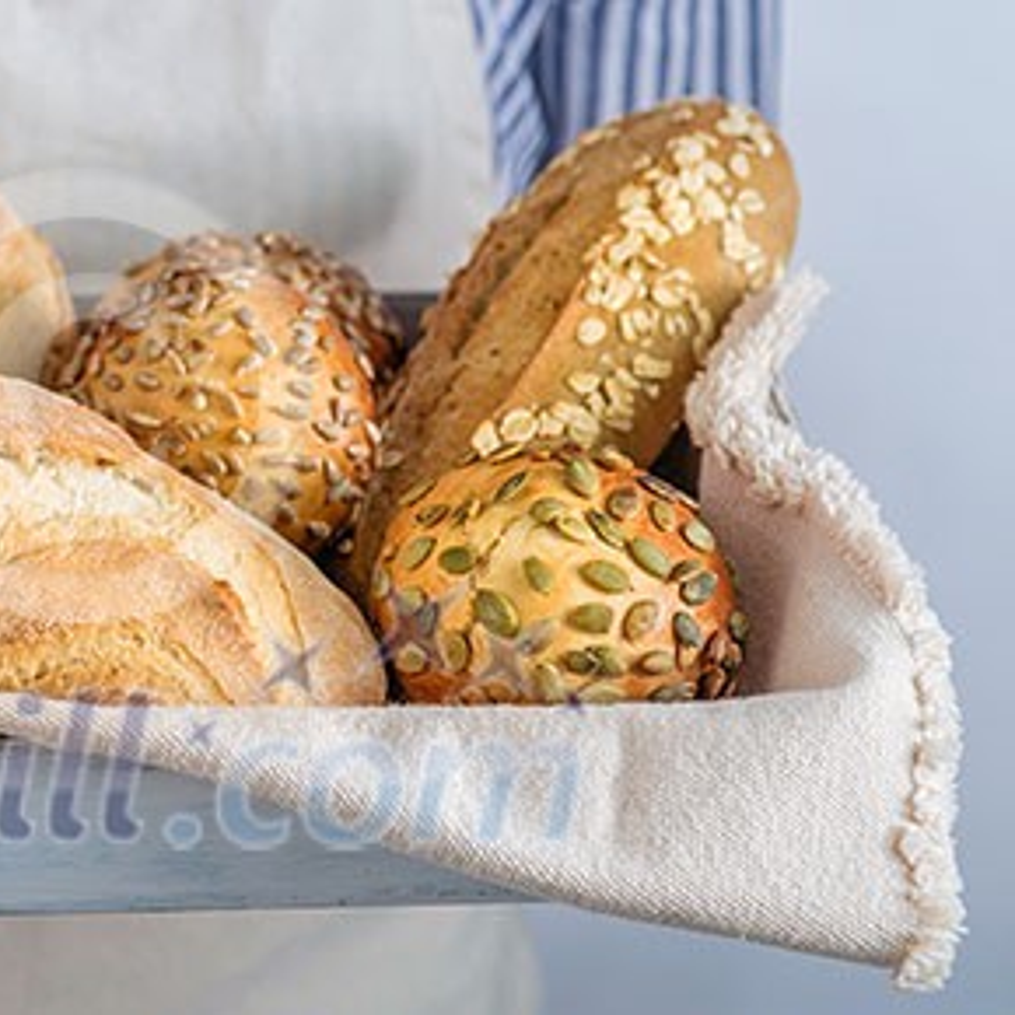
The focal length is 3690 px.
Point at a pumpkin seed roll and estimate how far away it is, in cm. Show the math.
Location: (554, 586)
Edges: (376, 572), (733, 600)
Span in pixels = √((733 - 376)² + (600 - 572)²) = 358 px
Real span ≈ 10.0 cm
Depth = focal length · real span / span in pixels = 3690 · 10.0 / 358 = 103.1 cm
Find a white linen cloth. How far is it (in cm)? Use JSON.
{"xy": [568, 834], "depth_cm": 98.5}
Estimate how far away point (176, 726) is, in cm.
97.1
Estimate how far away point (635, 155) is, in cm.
122.1
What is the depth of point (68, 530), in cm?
104.4
